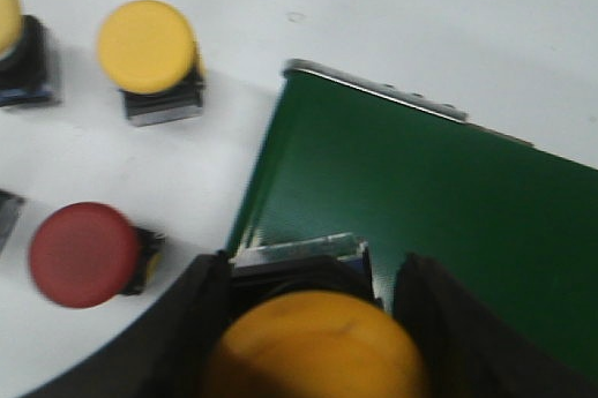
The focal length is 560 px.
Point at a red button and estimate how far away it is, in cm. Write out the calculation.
Location: (83, 260)
Edges: (47, 218), (119, 290)
Apparent span = √((119 - 47)² + (290 - 218)²) = 102 px
True span ≈ 3.7 cm
Depth = focal length · true span / apparent span = 560 · 3.7 / 102 = 20.3 cm
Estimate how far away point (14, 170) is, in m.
0.28
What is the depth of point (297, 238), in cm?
22.7
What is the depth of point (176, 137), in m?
0.29
